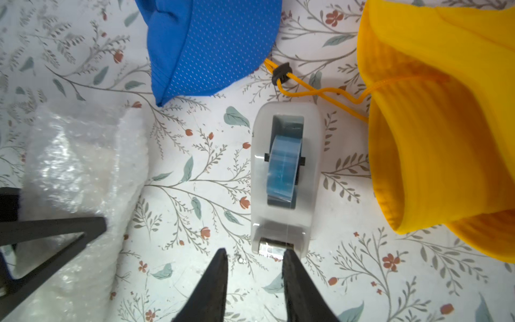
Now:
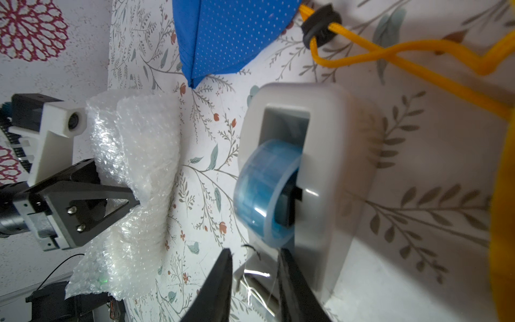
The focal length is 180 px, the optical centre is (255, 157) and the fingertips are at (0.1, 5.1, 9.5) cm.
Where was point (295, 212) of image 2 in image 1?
[299, 174]
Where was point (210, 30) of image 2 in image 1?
[192, 61]
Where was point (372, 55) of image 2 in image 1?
[312, 92]
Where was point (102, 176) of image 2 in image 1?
[37, 208]
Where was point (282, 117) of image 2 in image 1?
[280, 122]
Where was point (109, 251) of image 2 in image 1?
[36, 318]
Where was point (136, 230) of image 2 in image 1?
[87, 273]
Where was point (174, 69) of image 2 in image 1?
[120, 87]
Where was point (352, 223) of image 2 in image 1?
[317, 183]
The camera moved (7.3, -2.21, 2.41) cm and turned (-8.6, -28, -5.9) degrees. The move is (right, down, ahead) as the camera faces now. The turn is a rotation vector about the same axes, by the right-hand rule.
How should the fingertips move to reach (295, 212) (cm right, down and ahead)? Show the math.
Match in image 1: (299, 174)
Lens distortion: small
Corrected for the turn = (299, 174) rotated by (8.6, 28, 5.9) degrees = (413, 159)
Shift in x = 413 - 295 = 118 px
Pixels from centre = 413 - 255 = 158 px
Depth = (focal length * move right - pixels from centre * move ahead) / shift = (180 * 7.3 - 158 * 2.41) / 118 = (1314 - 380.78) / 118 = 933.22 / 118 = 7.9 cm
Right of the camera ≈ 1.8 cm
Down from the camera ≈ 2.2 cm
From the fingertips = (right, down, depth) - fingertips = (1.8, 2.2, 7.9) - (0.1, 5.1, 9.5) = (1.7, -2.9, -1.6) cm
Would the fingertips close on that exact spot? no
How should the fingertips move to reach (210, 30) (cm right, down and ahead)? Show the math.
Match in image 1: (192, 61)
Lens distortion: small
Corrected for the turn = (192, 61) rotated by (8.6, 28, 5.9) degrees = (293, 25)
Shift in x = 293 - 210 = 83 px
Pixels from centre = 293 - 255 = 38 px
Depth = (focal length * move right - pixels from centre * move ahead) / shift = (180 * 7.3 - 38 * 2.41) / 83 = (1314 - 91.58) / 83 = 1222.42 / 83 = 14.7 cm
Right of the camera ≈ -3.6 cm
Down from the camera ≈ -9.7 cm
From the fingertips = (right, down, depth) - fingertips = (-3.6, -9.7, 14.7) - (0.1, 5.1, 9.5) = (-3.7, -14.8, 5.2) cm
Would the fingertips close on that exact spot? no
